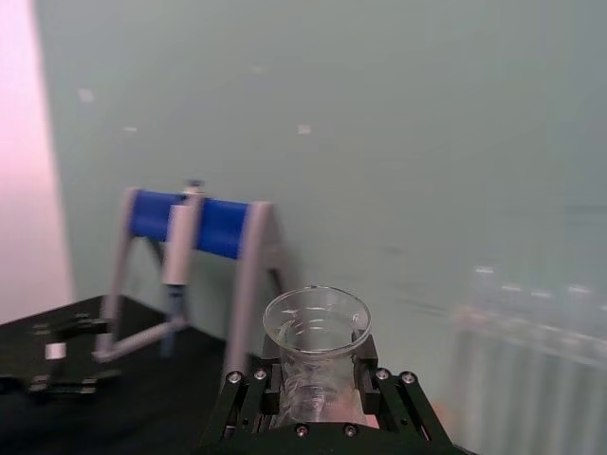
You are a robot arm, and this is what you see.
Q1. Answer this for the image: the surface at <592, 35> closer to the camera than the surface at <480, 302>?
A1. Yes.

Q2. Estimate the camera's range to the surface at <329, 144>. Round it.
A2. 18 inches.

Q3. The surface at <185, 110> and the surface at <359, 81>: which is further from the camera?
A3. The surface at <185, 110>.

Q4. Can you tell how far the surface at <457, 286> is from the camera? Round it.
A4. 16 inches.

Q5. how far is it the surface at <457, 286> to the surface at <592, 35>
Round it.
A5. 10 inches.

Q6. depth of the surface at <568, 437>
Round it.
A6. 14 inches.

Q7. How far is it from the surface at <359, 81> over to the surface at <480, 302>? Round it.
A7. 11 inches.

Q8. From the surface at <568, 437>, how far is the surface at <185, 110>? Round it.
A8. 26 inches.

